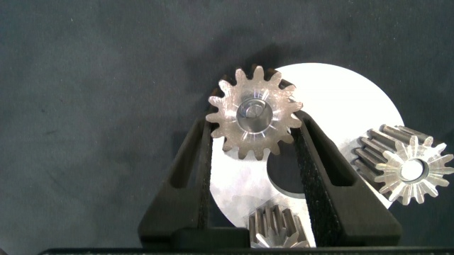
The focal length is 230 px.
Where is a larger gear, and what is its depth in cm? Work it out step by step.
Location: (253, 122)
Edge pixels: (236, 146), (275, 72)
Span in pixels = √((275 - 236)² + (146 - 72)²) = 84 px
Physical span ≈ 3.7 cm
Depth = focal length × physical span / span in pixels = 230 × 3.7 / 84 = 10.1 cm
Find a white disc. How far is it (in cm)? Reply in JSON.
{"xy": [340, 92], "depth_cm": 14.5}
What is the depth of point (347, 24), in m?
0.14
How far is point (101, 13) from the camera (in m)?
0.15
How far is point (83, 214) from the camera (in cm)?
19.1
